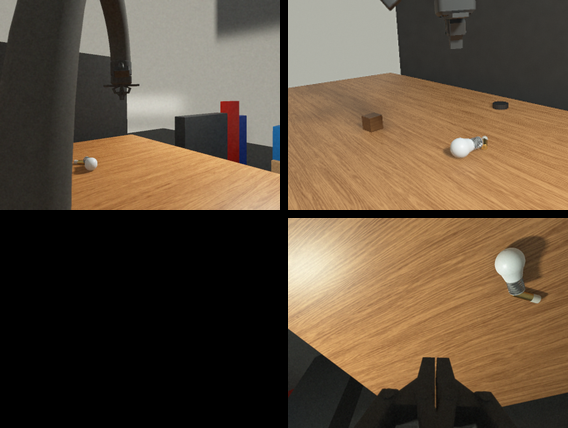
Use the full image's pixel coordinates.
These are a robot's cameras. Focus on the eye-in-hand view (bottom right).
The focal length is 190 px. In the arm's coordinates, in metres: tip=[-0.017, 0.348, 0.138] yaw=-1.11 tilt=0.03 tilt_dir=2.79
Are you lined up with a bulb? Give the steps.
Bulb: pixel (511, 269)
Spot straight below the gripper: (437, 243)
Gap right in the picture: about 0.106 m
Gap up in the picture: about -0.022 m
Picture right, in the arm's axes = (cos(yaw), sin(yaw)) = (cos(-1.11), sin(-1.11)) = (0.445, -0.896)
Picture up, in the arm's axes = (-sin(yaw), cos(yaw)) = (0.896, 0.445)
Move = gap right * picture right + gap up * picture up = 0.106 * (0.445, -0.896) + (-0.022) * (0.896, 0.445) = (0.027, -0.105) m
Target = tip + move = (-0.017, 0.348) + (0.027, -0.105) = (0.010, 0.243) m
Distance to move = sqrt(0.027^2 + (-0.105)^2) = 0.108 m
Lined up (within 0.02 m)? 0.108 >= 0.02, so no
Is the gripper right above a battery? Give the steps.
Battery: pixel (528, 297)
Spot straight below the gripper: (437, 243)
Gap right in the picture: about 0.162 m
Gap up in the picture: about -0.081 m
Picture right, in the arm's axes = (cos(yaw), sin(yaw)) = (cos(-1.11), sin(-1.11)) = (0.445, -0.896)
Picture up, in the arm's axes = (-sin(yaw), cos(yaw)) = (0.896, 0.445)
Move = gap right * picture right + gap up * picture up = 0.162 * (0.445, -0.896) + (-0.081) * (0.896, 0.445) = (0.000, -0.181) m
Target = tip + move = (-0.017, 0.348) + (0.000, -0.181) = (-0.017, 0.167) m
Distance to move = sqrt(0.000^2 + (-0.181)^2) = 0.181 m
Lined up (within 0.02 m)? 0.181 >= 0.02, so no
